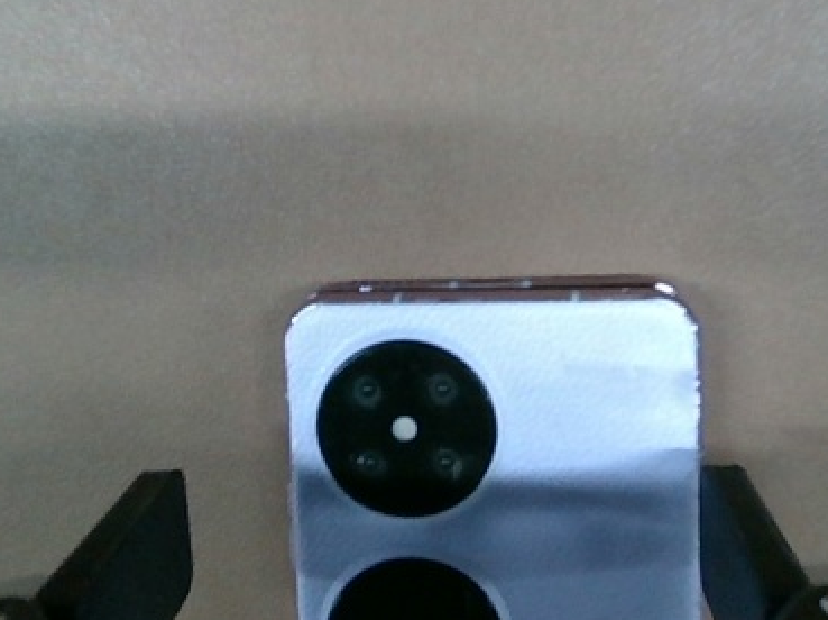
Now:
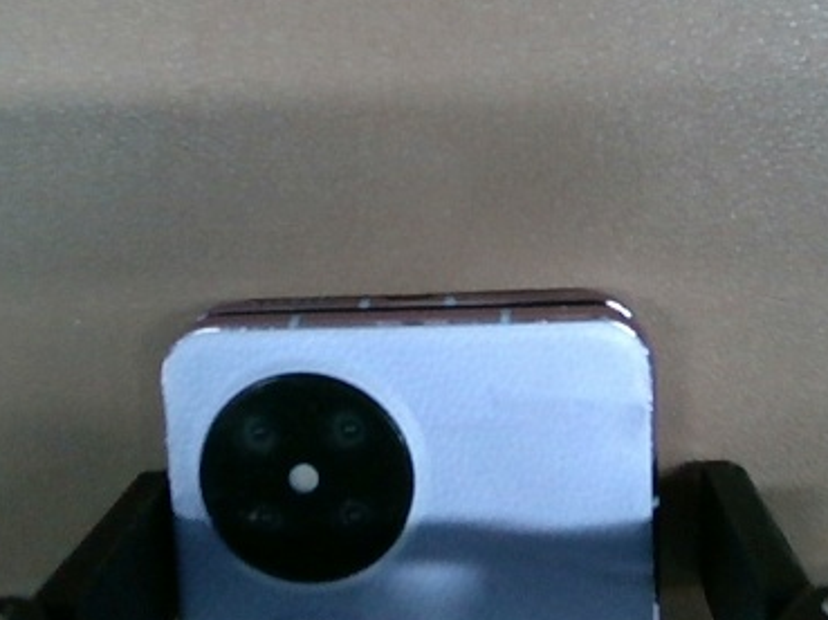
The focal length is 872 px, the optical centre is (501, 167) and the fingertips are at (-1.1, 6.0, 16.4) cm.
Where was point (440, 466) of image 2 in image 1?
[519, 420]
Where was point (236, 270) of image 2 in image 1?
[341, 256]
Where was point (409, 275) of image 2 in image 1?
[489, 261]
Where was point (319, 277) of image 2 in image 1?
[412, 262]
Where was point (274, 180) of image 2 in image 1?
[375, 180]
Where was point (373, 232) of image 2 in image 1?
[459, 225]
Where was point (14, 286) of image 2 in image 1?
[151, 266]
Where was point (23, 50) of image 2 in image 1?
[164, 66]
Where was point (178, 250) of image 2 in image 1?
[291, 238]
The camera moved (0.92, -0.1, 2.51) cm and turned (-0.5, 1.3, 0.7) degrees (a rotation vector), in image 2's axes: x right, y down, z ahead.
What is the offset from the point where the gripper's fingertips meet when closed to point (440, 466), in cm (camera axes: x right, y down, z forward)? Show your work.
In image 1: (519, 420)
Lens distortion: small
With the camera's turn undone = (519, 420) rotated by (0.5, -1.3, -0.7) degrees = (502, 412)
Shift in x = 502 − 440 = 62 px
Pixels from centre = 502 − 501 = 1 px
Depth = (focal length × move right − pixels from centre × move ahead) / shift = (872 × 0.92 − 1 × 2.51) / 62 = (802.24 − 2.51) / 62 = 799.73 / 62 = 12.9 cm
Right of the camera = (x − centre x) × depth / focal length = (440 − 501) × 12.9 / 872 = -0.9 cm
Down from the camera = (y − centre y) × depth / focal length = (466 − 167) × 12.9 / 872 = 4.4 cm
From the fingertips = (right, down, depth) − fingertips = (-0.9, 4.4, 12.9) − (-1.1, 6.0, 16.4) = (0.2, -1.6, -3.5) cm
If I closed now, would that point be between the fingertips? no
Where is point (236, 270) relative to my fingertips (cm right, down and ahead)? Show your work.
In image 1: (341, 256)
Lens distortion: small
With the camera's turn undone = (341, 256) rotated by (0.5, -1.3, -0.7) degrees = (322, 251)
Shift in x = 322 − 236 = 86 px
Pixels from centre = 322 − 501 = -179 px
Depth = (focal length × move right − pixels from centre × move ahead) / shift = (872 × 0.92 − (-179) × 2.51) / 86 = (802.24 − (-449.29)) / 86 = 1251.53 / 86 = 14.6 cm
Right of the camera = (x − centre x) × depth / focal length = (236 − 501) × 14.6 / 872 = -4.4 cm
Down from the camera = (y − centre y) × depth / focal length = (270 − 167) × 14.6 / 872 = 1.7 cm
From the fingertips = (right, down, depth) − fingertips = (-4.4, 1.7, 14.6) − (-1.1, 6.0, 16.4) = (-3.3, -4.3, -1.8) cm
If I closed now, would that point be between the fingertips? no
